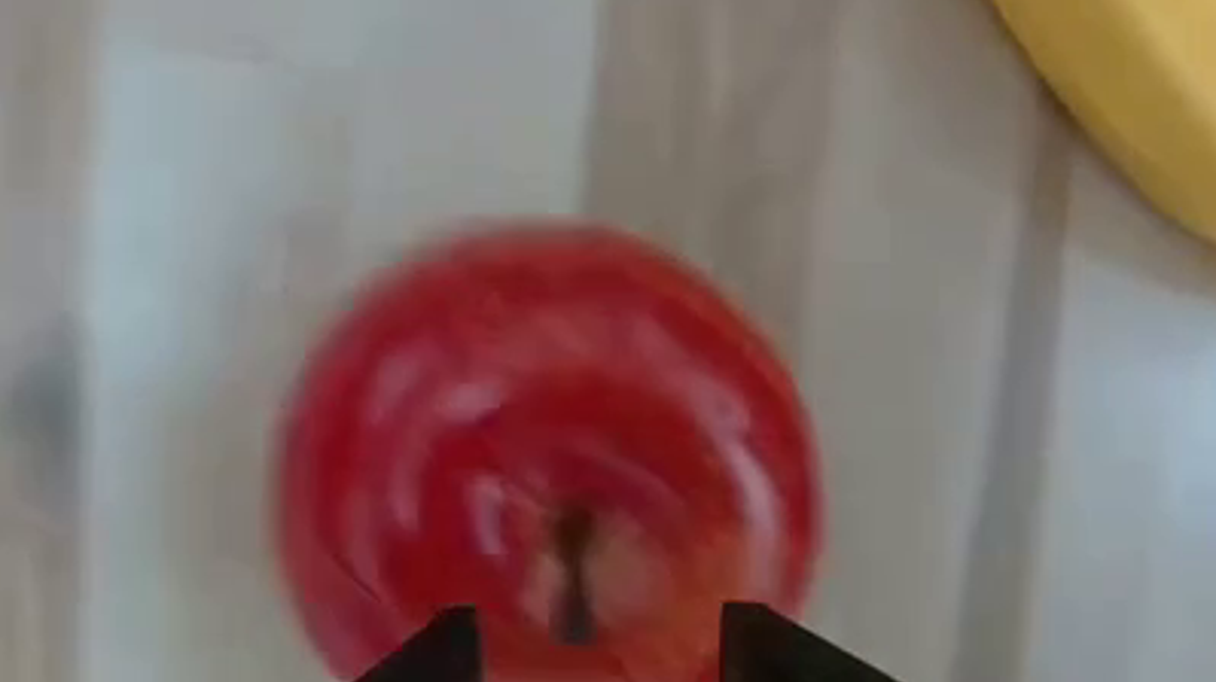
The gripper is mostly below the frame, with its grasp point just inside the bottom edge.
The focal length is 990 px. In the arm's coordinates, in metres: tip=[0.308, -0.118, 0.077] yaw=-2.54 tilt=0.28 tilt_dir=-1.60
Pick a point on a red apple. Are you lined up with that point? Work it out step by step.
Red apple: at (547, 485)
Where the gripper would land: (561, 607)
Gap right in the image ≈ -0.001 m
Gap up in the image ≈ 0.016 m
Image right, in the arm's axes = (cos(yaw), sin(yaw)) = (cos(-2.54), sin(-2.54)) = (-0.824, -0.566)
Image up, in the arm's axes = (-sin(yaw), cos(yaw)) = (0.566, -0.824)
Move = gap right * image right + gap up * image up = -0.001 * (-0.824, -0.566) + 0.016 * (0.566, -0.824) = (0.010, -0.013) m
New position = tip + move = (0.308, -0.118) + (0.010, -0.013) = (0.318, -0.131) m
Distance to move = sqrt(0.010^2 + (-0.013)^2) = 0.016 m
Lined up (within 0.02 m)? 0.016 < 0.02, so yes
